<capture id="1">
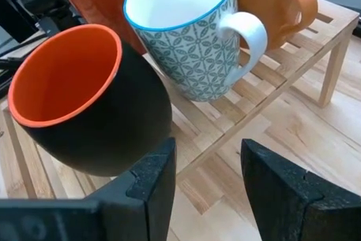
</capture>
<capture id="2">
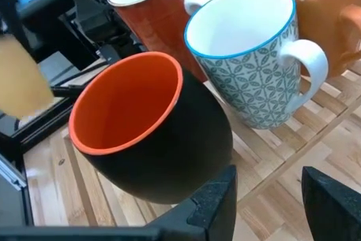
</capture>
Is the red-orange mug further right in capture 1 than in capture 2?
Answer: No
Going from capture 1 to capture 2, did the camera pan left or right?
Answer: Left
